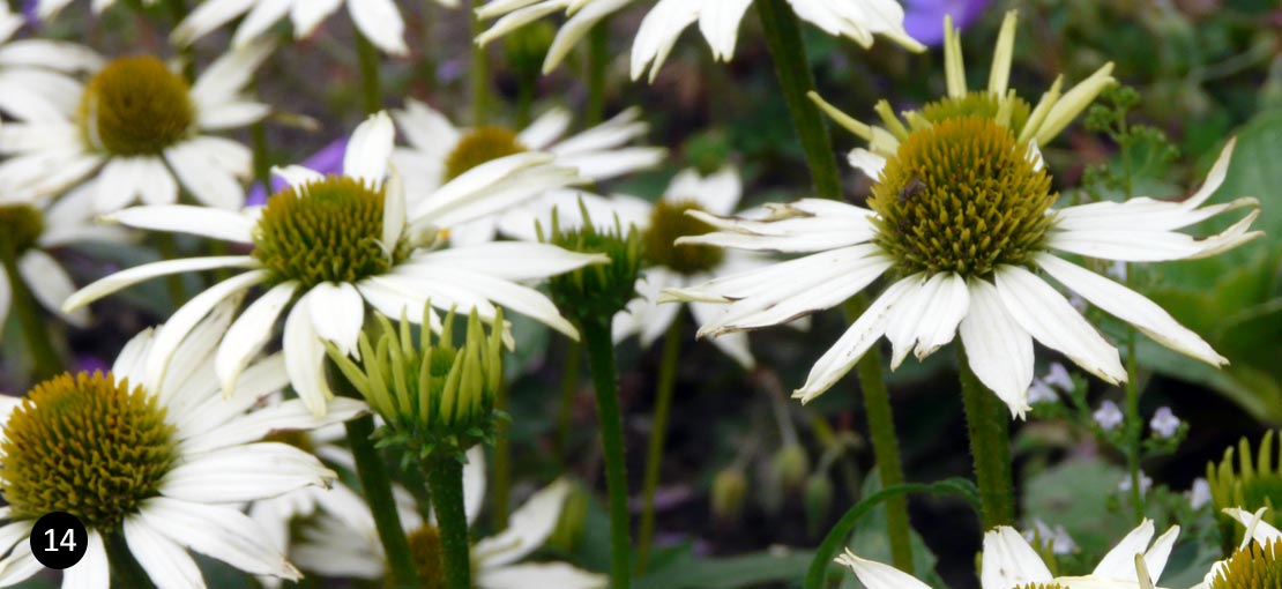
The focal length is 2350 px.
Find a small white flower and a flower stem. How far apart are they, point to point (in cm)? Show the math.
Small white flower: at (351, 259), depth ≈ 42.3 cm
Flower stem: at (657, 438), depth ≈ 59.5 cm
Gap across the image ≈ 7.1 cm
Depth gap = 59.5 − 42.3 = 17.2 cm
Total distance = √(gap across the image² + depth gap²) = √(7.1² + 17.2²) = 18.6 cm
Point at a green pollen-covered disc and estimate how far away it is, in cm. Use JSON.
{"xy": [962, 200], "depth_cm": 39.9}
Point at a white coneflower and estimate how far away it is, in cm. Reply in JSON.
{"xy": [967, 246], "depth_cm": 39.0}
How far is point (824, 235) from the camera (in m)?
0.40
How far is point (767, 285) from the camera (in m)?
0.39
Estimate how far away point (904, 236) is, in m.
0.40
